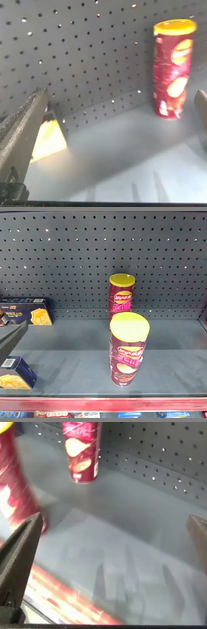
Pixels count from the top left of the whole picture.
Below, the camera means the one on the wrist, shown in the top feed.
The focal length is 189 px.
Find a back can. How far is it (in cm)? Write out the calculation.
Location: (172, 68)
Opposite edges: (174, 19), (174, 118)
Size in the image = 118 − 19 = 99 px
Physical size ≈ 21.1 cm
Depth = focal length × physical size / size in the image = 189 × 21.1 / 99 = 40.3 cm
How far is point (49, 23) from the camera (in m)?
0.315
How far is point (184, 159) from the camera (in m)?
0.355
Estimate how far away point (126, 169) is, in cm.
35.2
